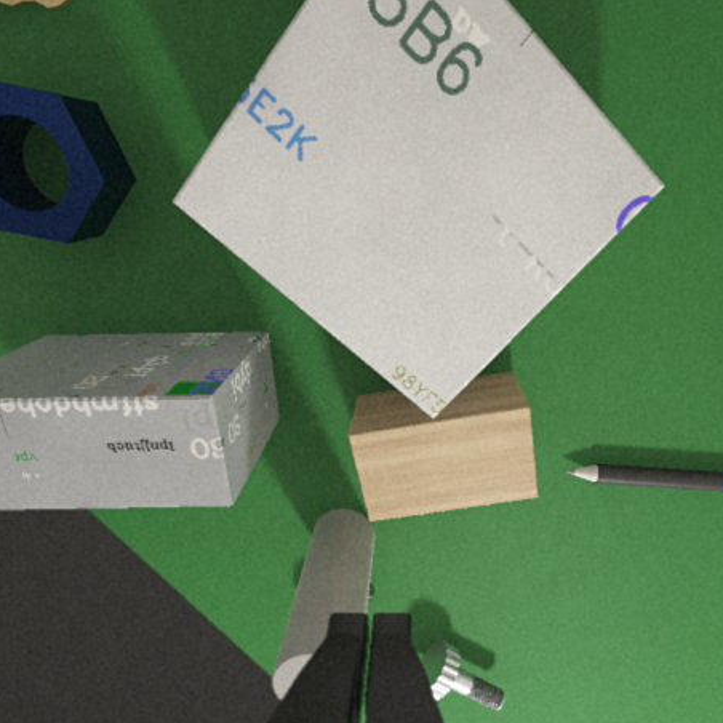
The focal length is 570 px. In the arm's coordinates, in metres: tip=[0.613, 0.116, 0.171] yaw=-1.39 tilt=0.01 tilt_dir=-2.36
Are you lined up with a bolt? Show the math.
Bolt: pixel (451, 675)
Going straight down, the gripper lands at: (388, 453)
Offset right in the picture ≈ 0.024 m
Offset up in the picture ≈ -0.115 m
Picture right, in the arm's axes = (cos(yaw), sin(yaw)) = (cos(-1.39), sin(-1.39)) = (0.180, -0.984)
Picture up, in the arm's axes = (-sin(yaw), cos(yaw)) = (0.984, 0.180)
Move = offset right · picture right + offset up · picture up = 0.024 · (0.180, -0.984) + (-0.115) · (0.984, 0.180) = (-0.109, -0.044) m
New position = tip + move = (0.613, 0.116) + (-0.109, -0.044) = (0.504, 0.072) m
Distance to move = √((-0.109)² + (-0.044)²) = 0.118 m
Lined up (within 0.02 m)? 0.118 ≥ 0.02, so no
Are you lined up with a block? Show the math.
Block: pixel (443, 450)
Going straight down, the gripper lands at: (388, 453)
Offset right in the picture ≈ 0.018 m
Offset up in the picture ≈ 0.001 m
Picture right, in the arm's axes = (cos(yaw), sin(yaw)) = (cos(-1.39), sin(-1.39)) = (0.180, -0.984)
Picture up, in the arm's axes = (-sin(yaw), cos(yaw)) = (0.984, 0.180)
Move = offset right · picture right + offset up · picture up = 0.018 · (0.180, -0.984) + 0.001 · (0.984, 0.180) = (0.004, -0.018) m
New position = tip + move = (0.613, 0.116) + (0.004, -0.018) = (0.617, 0.098) m
Distance to move = √(0.004² + (-0.018)²) = 0.018 m
Lined up (within 0.02 m)? 0.018 < 0.02, so yes
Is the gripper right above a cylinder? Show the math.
Cylinder: pixel (325, 587)
Going straight down, the gripper lands at: (388, 453)
Offset right in the picture ≈ -0.021 m
Offset up in the picture ≈ -0.043 m
Picture right, in the arm's axes = (cos(yaw), sin(yaw)) = (cos(-1.39), sin(-1.39)) = (0.180, -0.984)
Picture up, in the arm's axes = (-sin(yaw), cos(yaw)) = (0.984, 0.180)
Move = offset right · picture right + offset up · picture up = -0.021 · (0.180, -0.984) + (-0.043) · (0.984, 0.180) = (-0.046, 0.013) m
New position = tip + move = (0.613, 0.116) + (-0.046, 0.013) = (0.567, 0.129) m
Distance to move = √((-0.046)² + 0.013²) = 0.048 m
Lined up (within 0.02 m)? 0.048 ≥ 0.02, so no
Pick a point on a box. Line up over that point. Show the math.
Box: pixel (120, 421)
Going straight down, the gripper lands at: (388, 453)
Offset right in the picture ≈ -0.067 m
Offset up in the picture ≈ 0.024 m
Picture right, in the arm's axes = (cos(yaw), sin(yaw)) = (cos(-1.39), sin(-1.39)) = (0.180, -0.984)
Picture up, in the arm's axes = (-sin(yaw), cos(yaw)) = (0.984, 0.180)
Move = offset right · picture right + offset up · picture up = -0.067 · (0.180, -0.984) + 0.024 · (0.984, 0.180) = (0.012, 0.070) m
New position = tip + move = (0.613, 0.116) + (0.012, 0.070) = (0.625, 0.186) m
Distance to move = √(0.012² + 0.070²) = 0.071 m
Lined up already (within 0.02 m)? 0.071 ≥ 0.02, so no
